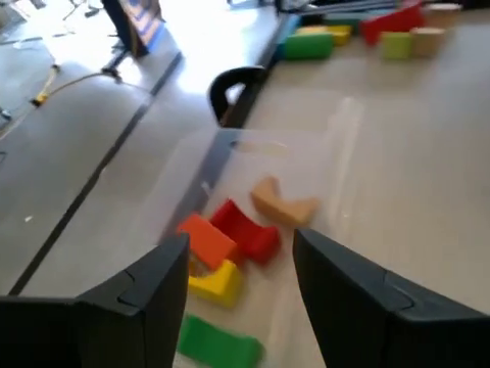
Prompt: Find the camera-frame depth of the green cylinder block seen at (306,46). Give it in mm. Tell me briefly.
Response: It's roughly 450 mm from the lens.

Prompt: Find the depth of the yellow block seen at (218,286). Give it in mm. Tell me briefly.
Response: It's roughly 255 mm from the lens.

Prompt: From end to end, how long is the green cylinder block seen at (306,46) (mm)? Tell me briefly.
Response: Looks like 65 mm.

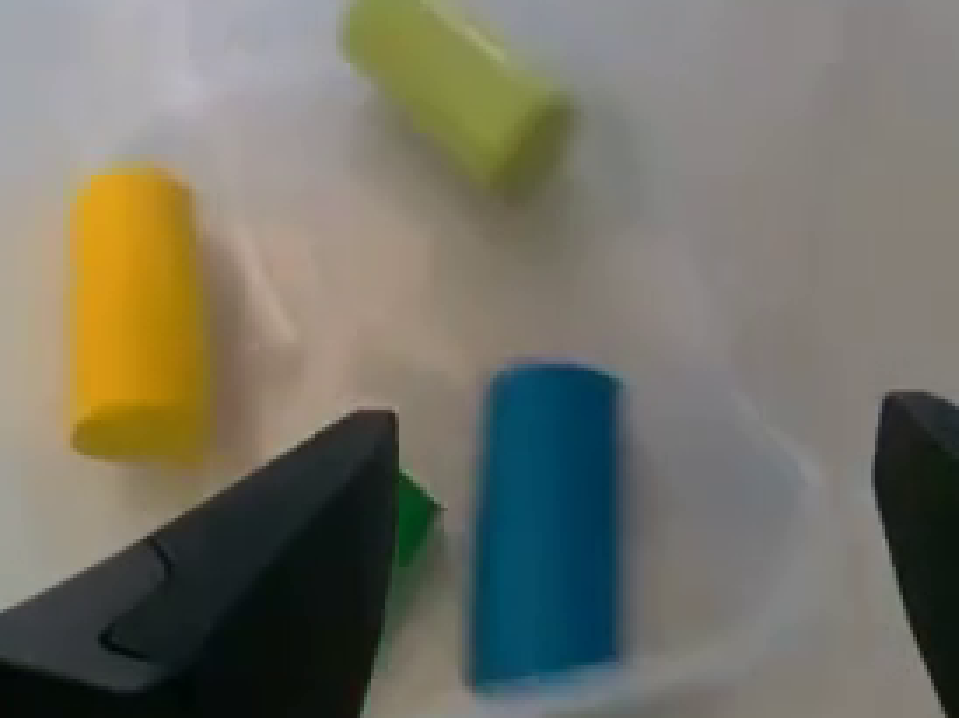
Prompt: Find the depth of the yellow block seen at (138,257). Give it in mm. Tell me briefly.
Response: It's roughly 244 mm from the lens.

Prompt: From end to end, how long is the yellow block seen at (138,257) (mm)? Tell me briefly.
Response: Looks like 65 mm.

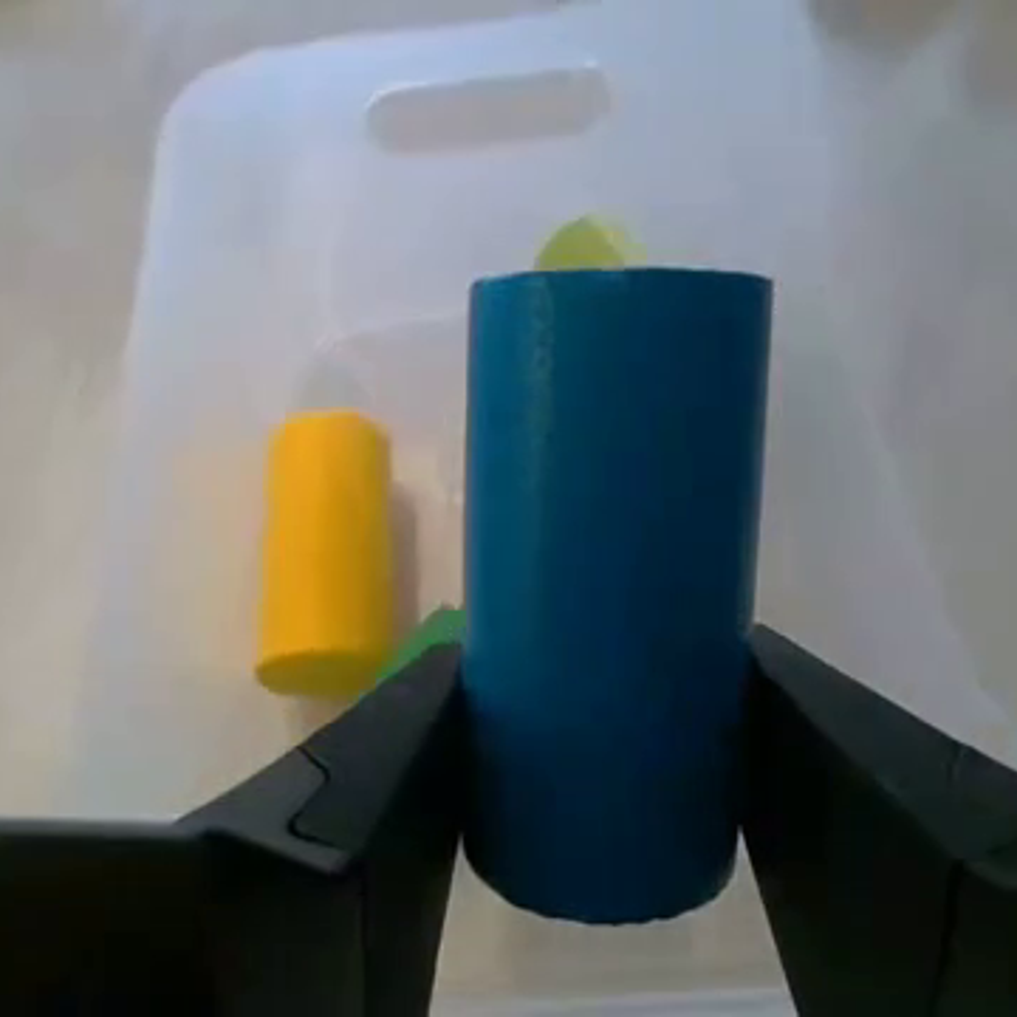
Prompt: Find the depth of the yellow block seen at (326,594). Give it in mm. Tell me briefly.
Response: It's roughly 191 mm from the lens.

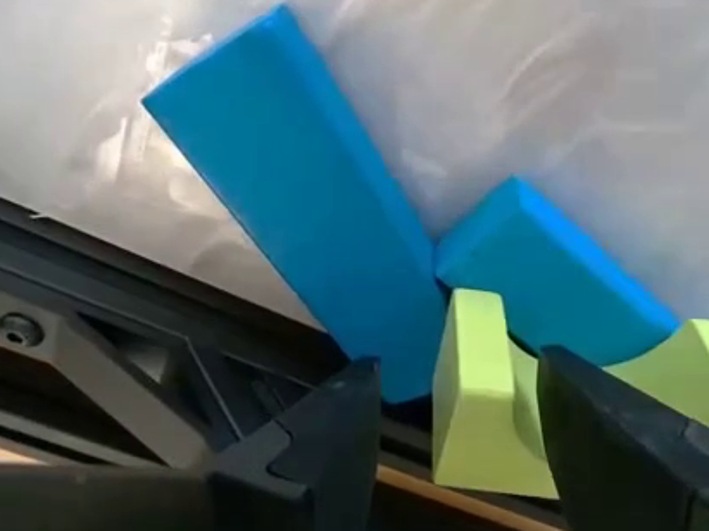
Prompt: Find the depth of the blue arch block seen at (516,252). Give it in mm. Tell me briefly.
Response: It's roughly 111 mm from the lens.

